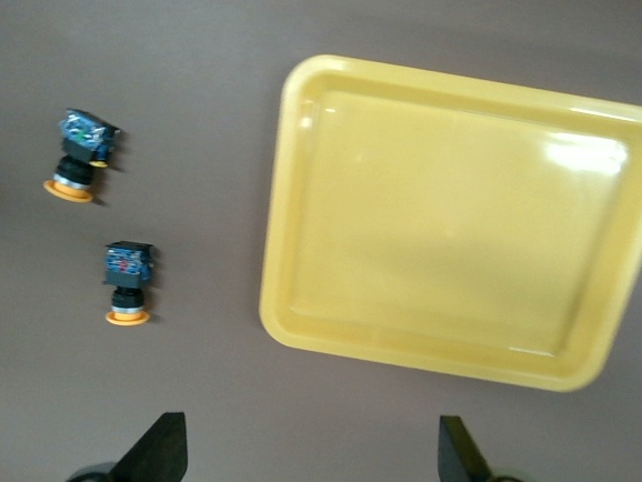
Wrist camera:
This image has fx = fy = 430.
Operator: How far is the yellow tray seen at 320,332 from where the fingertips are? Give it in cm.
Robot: 26.3 cm
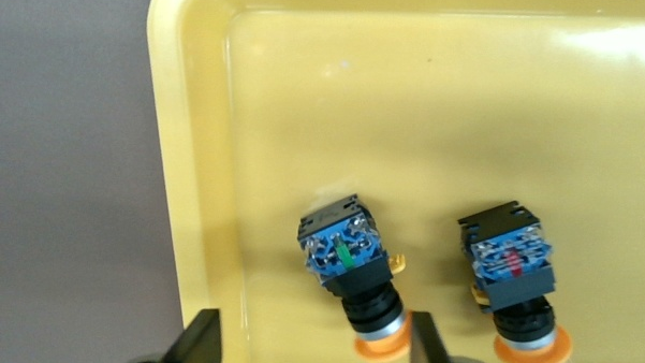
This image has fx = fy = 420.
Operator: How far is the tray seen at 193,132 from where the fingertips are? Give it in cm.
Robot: 9.9 cm
